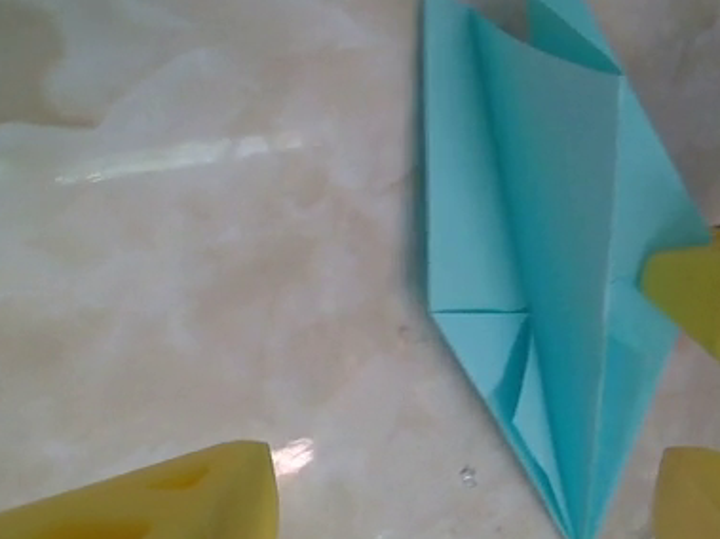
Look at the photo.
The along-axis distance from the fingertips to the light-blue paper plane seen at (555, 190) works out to 13.5 cm.
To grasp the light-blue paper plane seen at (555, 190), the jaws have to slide right.
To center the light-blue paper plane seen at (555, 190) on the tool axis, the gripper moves 2.6 cm to the right and 2.2 cm down.
